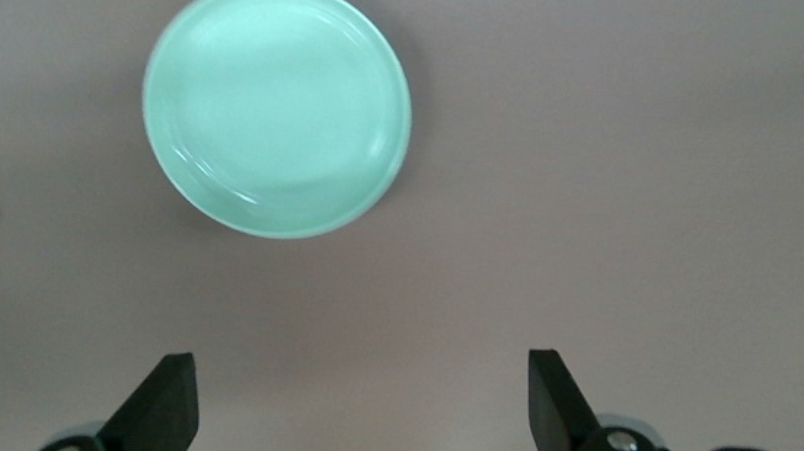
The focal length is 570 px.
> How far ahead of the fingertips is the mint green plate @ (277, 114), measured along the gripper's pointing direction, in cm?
29.2 cm
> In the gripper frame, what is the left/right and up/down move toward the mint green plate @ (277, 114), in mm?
83 mm to the left, 60 mm up
